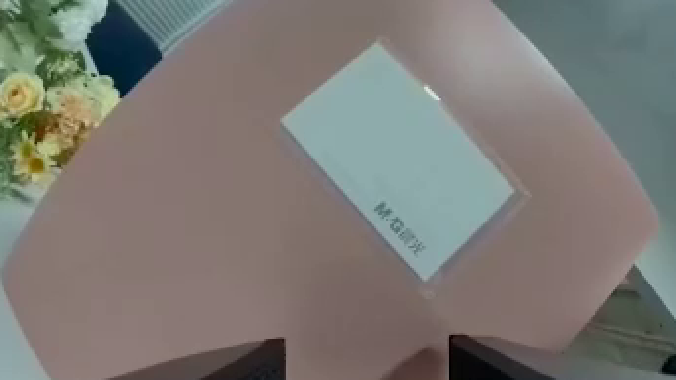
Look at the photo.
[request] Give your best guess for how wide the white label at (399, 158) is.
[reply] Roughly 5.6 cm.
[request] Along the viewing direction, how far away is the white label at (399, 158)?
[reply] Roughly 11.9 cm.
